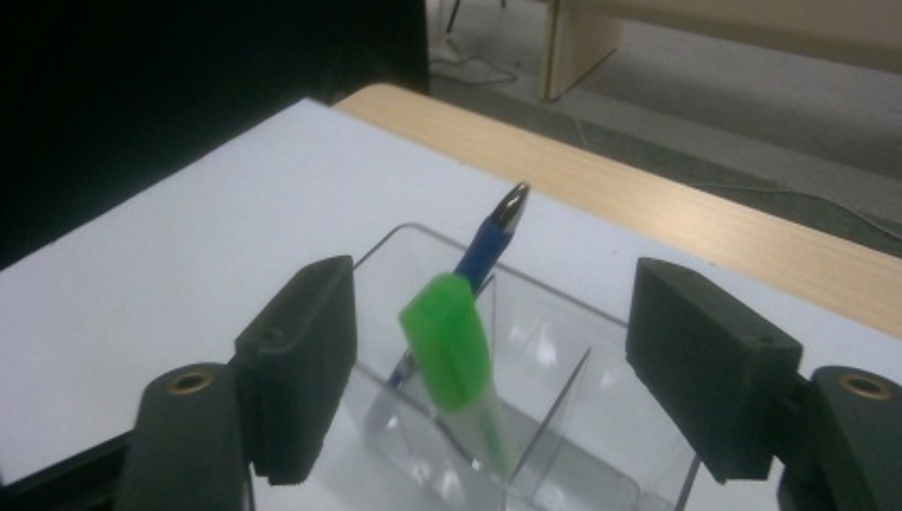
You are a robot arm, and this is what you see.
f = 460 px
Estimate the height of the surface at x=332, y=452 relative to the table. The surface at x=332, y=452 is 0.000 meters above the table.
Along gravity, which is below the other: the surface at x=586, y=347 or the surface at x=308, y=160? Of the surface at x=586, y=347 and the surface at x=308, y=160, the surface at x=308, y=160 is lower.
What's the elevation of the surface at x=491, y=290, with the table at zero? The surface at x=491, y=290 is 0.090 meters above the table.
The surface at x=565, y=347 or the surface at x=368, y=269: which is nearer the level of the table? The one that's lower is the surface at x=565, y=347.
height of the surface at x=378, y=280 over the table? The surface at x=378, y=280 is 0.089 meters above the table.
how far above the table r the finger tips The tool tip's height over the table is 0.142 meters.
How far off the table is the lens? The lens's height over the table is 0.229 meters.
